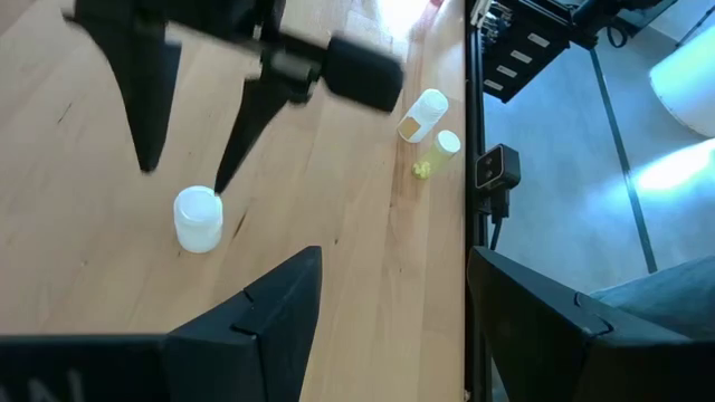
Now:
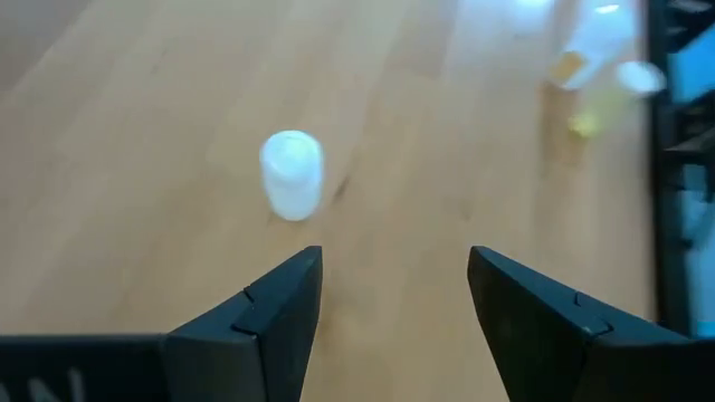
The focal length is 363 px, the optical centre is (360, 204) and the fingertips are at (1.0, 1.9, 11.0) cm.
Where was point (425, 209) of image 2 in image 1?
[306, 237]
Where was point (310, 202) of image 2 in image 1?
[214, 239]
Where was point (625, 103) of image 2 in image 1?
[442, 158]
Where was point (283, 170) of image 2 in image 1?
[192, 217]
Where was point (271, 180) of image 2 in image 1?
[181, 225]
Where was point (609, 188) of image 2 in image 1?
[438, 215]
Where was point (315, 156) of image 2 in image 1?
[219, 206]
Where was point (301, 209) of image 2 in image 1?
[206, 244]
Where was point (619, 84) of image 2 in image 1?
[438, 145]
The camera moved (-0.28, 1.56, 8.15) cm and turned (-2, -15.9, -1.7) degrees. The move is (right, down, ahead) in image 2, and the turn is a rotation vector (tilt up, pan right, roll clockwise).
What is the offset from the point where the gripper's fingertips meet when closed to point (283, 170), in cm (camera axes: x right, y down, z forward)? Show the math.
In image 1: (192, 217)
Lens distortion: small
Without the rotation = (192, 217) rotated by (2, 15.9, 1.7) degrees = (303, 201)
Disparity in y = 201 - 170 = 31 px
Pixels from centre = 201 - 204 = -3 px
Depth = (focal length * move down - pixels from centre * move ahead) / disparity = (363 * 1.56 - (-3) * 8.15) / 31 = (566.28 - (-24.45)) / 31 = 590.73 / 31 = 19.1 cm
Right of the camera = (x - centre x) * depth / focal length = (283 - 360) * 19.1 / 363 = -4.1 cm
Down from the camera = (y - centre y) * depth / focal length = (170 - 204) * 19.1 / 363 = -1.8 cm
Offset = (right, down, depth) - fingertips = (-4.1, -1.8, 19.1) - (1.0, 1.9, 11.0) = (-5.1, -3.7, 8.1) cm
Between the fingers? no
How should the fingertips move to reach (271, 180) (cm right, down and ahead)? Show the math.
In image 1: (181, 225)
Lens distortion: small
Without the rotation = (181, 225) rotated by (2, 15.9, 1.7) degrees = (294, 208)
Disparity in y = 208 - 180 = 28 px
Pixels from centre = 208 - 204 = 4 px
Depth = (focal length * move down - pixels from centre * move ahead) / disparity = (363 * 1.56 - 4 * 8.15) / 28 = (566.28 - 32.6) / 28 = 533.68 / 28 = 19.1 cm
Right of the camera = (x - centre x) * depth / focal length = (271 - 360) * 19.1 / 363 = -4.7 cm
Down from the camera = (y - centre y) * depth / focal length = (180 - 204) * 19.1 / 363 = -1.3 cm
Offset = (right, down, depth) - fingertips = (-4.7, -1.3, 19.1) - (1.0, 1.9, 11.0) = (-5.7, -3.2, 8.1) cm
Between the fingers? no
